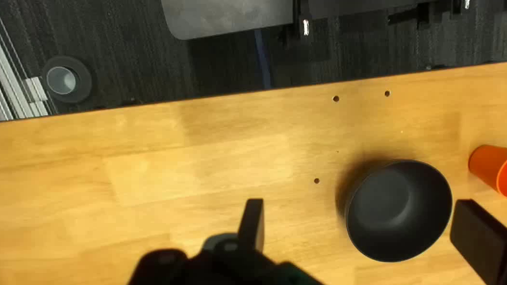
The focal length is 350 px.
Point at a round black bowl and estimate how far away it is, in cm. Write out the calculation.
Pixel: (399, 211)
Edge pixels: (345, 227), (451, 195)
Size in pixels = sqrt((451 - 345)**2 + (227 - 195)**2) = 111 px
Physical size ~ 17.3 cm
Distance = focal length * physical size / size in pixels = 350 * 17.3 / 111 = 54.5 cm
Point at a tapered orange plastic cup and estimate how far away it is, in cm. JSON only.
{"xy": [505, 172], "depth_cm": 59.7}
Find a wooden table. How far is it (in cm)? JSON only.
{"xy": [130, 192], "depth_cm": 52.7}
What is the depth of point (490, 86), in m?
0.56
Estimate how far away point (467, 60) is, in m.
1.38
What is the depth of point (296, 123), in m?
0.53
